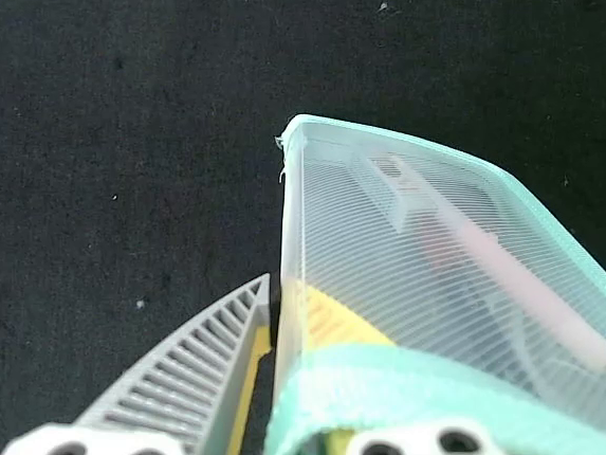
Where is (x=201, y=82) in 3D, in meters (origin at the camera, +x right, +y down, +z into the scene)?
(-0.043, -0.062, 0.202)

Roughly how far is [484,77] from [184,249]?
0.148 metres

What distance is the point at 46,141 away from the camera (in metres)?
0.205

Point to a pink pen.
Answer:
(513, 284)

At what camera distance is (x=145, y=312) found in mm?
221

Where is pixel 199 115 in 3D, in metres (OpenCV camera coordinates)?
(-0.044, -0.048, 0.204)

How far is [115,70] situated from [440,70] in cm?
13.6

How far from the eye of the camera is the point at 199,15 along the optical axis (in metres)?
0.198

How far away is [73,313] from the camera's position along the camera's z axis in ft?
0.726

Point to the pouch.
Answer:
[439,262]

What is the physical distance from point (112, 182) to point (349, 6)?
0.410 feet

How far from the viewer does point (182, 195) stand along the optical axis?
0.208 m

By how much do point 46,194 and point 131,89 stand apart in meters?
0.059

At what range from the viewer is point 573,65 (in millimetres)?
199

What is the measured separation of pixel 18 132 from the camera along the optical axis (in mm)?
204

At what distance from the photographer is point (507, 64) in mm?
198
